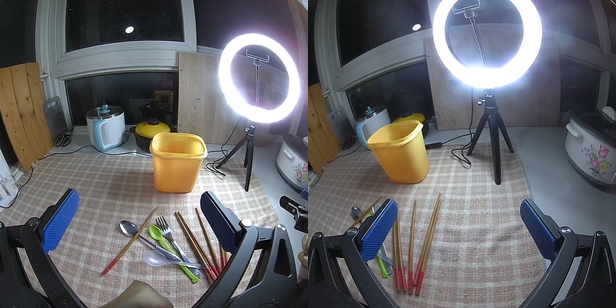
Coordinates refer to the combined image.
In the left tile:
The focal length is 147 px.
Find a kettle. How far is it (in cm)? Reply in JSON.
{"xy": [107, 128], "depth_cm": 56.9}
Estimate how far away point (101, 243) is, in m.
0.28
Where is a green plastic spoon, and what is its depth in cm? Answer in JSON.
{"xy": [161, 239], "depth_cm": 27.8}
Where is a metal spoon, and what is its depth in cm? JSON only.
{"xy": [128, 229], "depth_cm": 30.2}
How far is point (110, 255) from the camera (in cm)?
25.2
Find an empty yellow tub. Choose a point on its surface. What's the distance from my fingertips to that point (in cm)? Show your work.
Where the fingertips would meet: at (138, 187), depth: about 13.1 cm
Empty yellow tub: at (177, 163), depth: about 33.6 cm
Forward = object depth - fingertip depth = 33.6 - 13.1 = 20.5 cm
Right of the fingertips: about 9.2 cm
Down from the fingertips: about -0.3 cm
Distance = sqrt(forward^2 + right^2 + down^2) = sqrt(20.5^2 + 9.2^2 + (-0.3)^2) = 22.5 cm
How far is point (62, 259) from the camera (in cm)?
22.6
